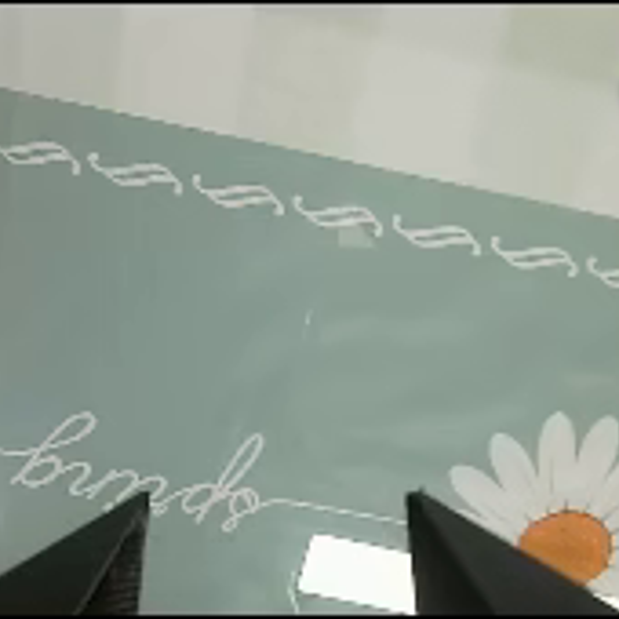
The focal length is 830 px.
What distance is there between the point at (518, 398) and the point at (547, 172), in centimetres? 8.5
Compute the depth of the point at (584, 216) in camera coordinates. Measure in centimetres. 30.2
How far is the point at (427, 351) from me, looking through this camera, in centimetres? 31.5
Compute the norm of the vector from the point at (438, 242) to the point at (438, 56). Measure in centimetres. 6.3
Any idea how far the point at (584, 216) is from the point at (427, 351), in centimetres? 7.2
